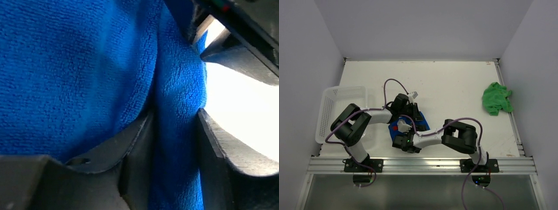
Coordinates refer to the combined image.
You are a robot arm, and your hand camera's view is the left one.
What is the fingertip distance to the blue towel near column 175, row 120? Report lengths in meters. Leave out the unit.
0.015

